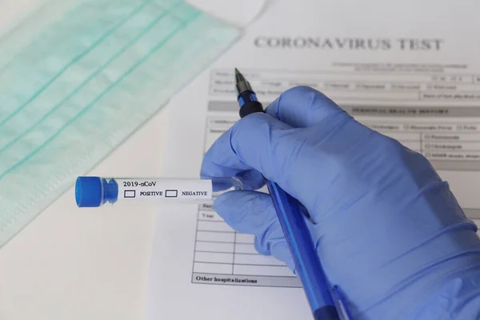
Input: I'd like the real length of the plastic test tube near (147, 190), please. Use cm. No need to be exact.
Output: 8 cm or so.
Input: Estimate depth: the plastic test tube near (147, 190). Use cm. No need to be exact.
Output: It's 38 cm away.
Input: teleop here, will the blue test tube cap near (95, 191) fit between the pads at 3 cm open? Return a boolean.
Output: true
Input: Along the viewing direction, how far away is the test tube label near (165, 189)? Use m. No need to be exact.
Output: It's roughly 0.38 m from the lens.
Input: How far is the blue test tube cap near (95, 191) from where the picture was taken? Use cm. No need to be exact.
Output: I'd say 37 cm.
